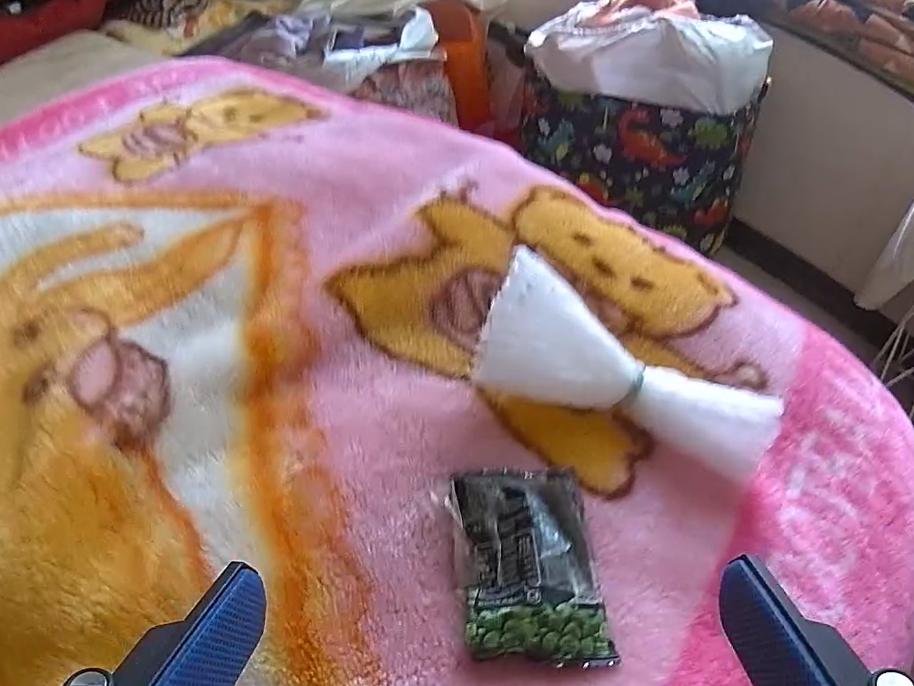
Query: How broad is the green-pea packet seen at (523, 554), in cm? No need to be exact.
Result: 4 centimeters
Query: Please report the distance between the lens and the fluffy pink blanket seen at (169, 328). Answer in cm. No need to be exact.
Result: Estimated at 23 centimeters.
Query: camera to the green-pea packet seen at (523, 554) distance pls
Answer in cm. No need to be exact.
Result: Somewhere near 18 centimeters.
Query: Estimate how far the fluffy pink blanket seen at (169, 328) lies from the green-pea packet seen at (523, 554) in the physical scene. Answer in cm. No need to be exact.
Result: They're about 19 centimeters apart.
